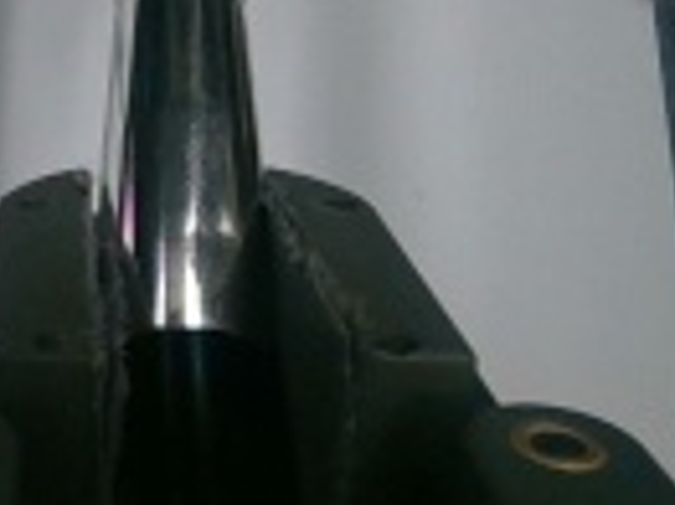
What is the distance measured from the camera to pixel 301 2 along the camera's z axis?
0.665 ft

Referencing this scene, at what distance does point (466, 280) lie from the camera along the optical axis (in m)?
0.197

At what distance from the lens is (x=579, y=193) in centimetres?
20.5

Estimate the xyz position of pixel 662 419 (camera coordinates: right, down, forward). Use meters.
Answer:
(0.050, 0.027, 0.199)

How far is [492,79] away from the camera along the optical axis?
20.6 cm

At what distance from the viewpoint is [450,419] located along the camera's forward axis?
0.255ft

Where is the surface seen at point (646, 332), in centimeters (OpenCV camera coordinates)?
(4.9, 1.3, 20.1)

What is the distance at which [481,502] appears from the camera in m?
0.070

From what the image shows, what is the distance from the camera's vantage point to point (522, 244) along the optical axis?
0.201 m

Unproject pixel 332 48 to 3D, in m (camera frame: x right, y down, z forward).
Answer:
(-0.002, -0.036, 0.202)

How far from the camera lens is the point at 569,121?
0.679ft

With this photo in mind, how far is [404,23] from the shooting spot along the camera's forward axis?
20.6 centimetres
